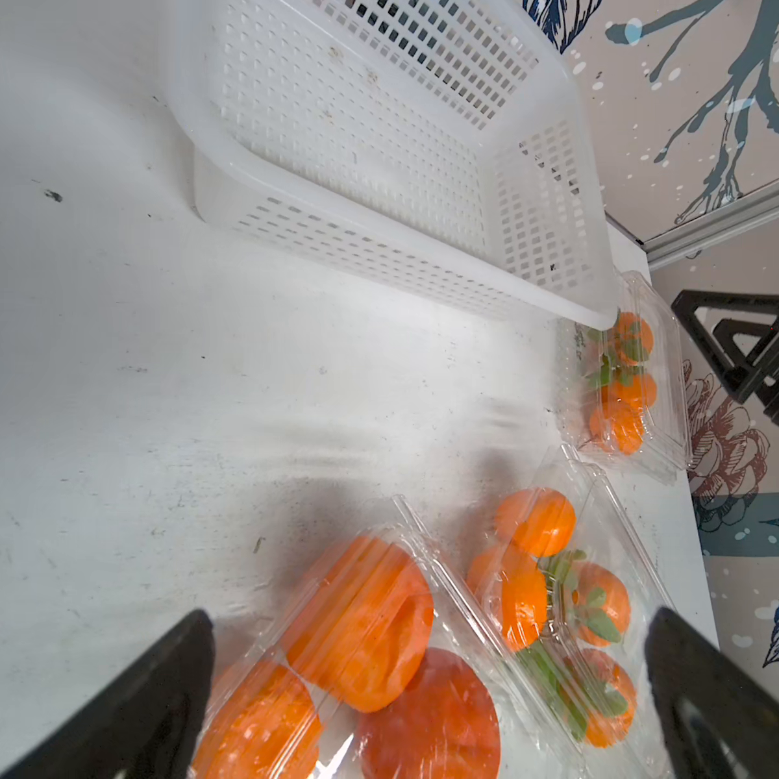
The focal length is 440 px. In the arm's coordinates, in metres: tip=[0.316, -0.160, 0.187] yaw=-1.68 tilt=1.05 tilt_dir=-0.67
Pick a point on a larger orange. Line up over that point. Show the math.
Larger orange: pixel (354, 642)
Spot straight below the gripper: (186, 588)
Error right in the picture ~ 0.057 m
Error up in the picture ~ -0.021 m
Picture right, in the arm's axes = (cos(yaw), sin(yaw)) = (cos(-1.68), sin(-1.68)) = (-0.109, -0.994)
Picture up, in the arm's axes = (-sin(yaw), cos(yaw)) = (0.994, -0.109)
Move = error right * picture right + error up * picture up = 0.057 * (-0.109, -0.994) + (-0.021) * (0.994, -0.109) = (-0.027, -0.054) m
Target = tip + move = (0.316, -0.160) + (-0.027, -0.054) = (0.289, -0.214) m
Length of the move = sqrt((-0.027)**2 + (-0.054)**2) = 0.060 m
Already lined up (within 0.02 m)? 0.060 >= 0.02, so no
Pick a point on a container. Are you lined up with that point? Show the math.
Container: pixel (385, 125)
Spot straight below the gripper: (186, 588)
Error right in the picture ~ 0.095 m
Error up in the picture ~ 0.341 m
Picture right, in the arm's axes = (cos(yaw), sin(yaw)) = (cos(-1.68), sin(-1.68)) = (-0.109, -0.994)
Picture up, in the arm's axes = (-sin(yaw), cos(yaw)) = (0.994, -0.109)
Move = error right * picture right + error up * picture up = 0.095 * (-0.109, -0.994) + 0.341 * (0.994, -0.109) = (0.329, -0.132) m
Target = tip + move = (0.316, -0.160) + (0.329, -0.132) = (0.645, -0.292) m
Length of the move = sqrt(0.329**2 + (-0.132)**2) = 0.354 m
Lined up (within 0.02 m)? 0.354 >= 0.02, so no
